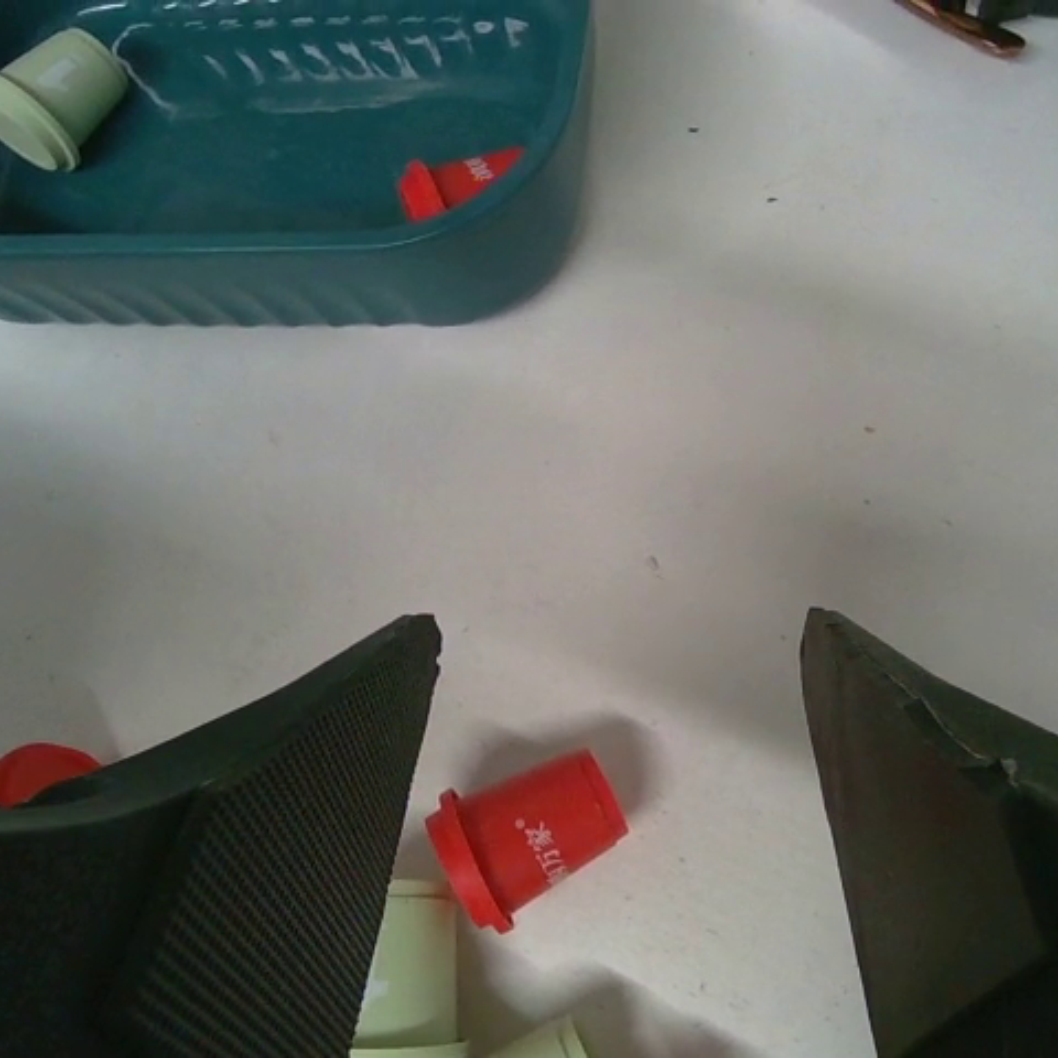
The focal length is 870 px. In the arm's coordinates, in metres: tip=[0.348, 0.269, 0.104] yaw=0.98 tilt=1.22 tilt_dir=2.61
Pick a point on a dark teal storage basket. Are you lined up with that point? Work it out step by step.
Dark teal storage basket: pixel (232, 197)
Spot straight below the gripper: (647, 711)
Gap right in the image ≈ -0.143 m
Gap up in the image ≈ 0.177 m
Image right, in the arm's axes = (cos(yaw), sin(yaw)) = (cos(0.98), sin(0.98)) = (0.557, 0.830)
Image up, in the arm's axes = (-sin(yaw), cos(yaw)) = (-0.830, 0.557)
Move = gap right · image right + gap up · image up = -0.143 · (0.557, 0.830) + 0.177 · (-0.830, 0.557) = (-0.227, -0.020) m
Target = tip + move = (0.348, 0.269) + (-0.227, -0.020) = (0.121, 0.249) m
Distance to move = √((-0.227)² + (-0.020)²) = 0.228 m
Lined up (within 0.02 m)? 0.228 ≥ 0.02, so no
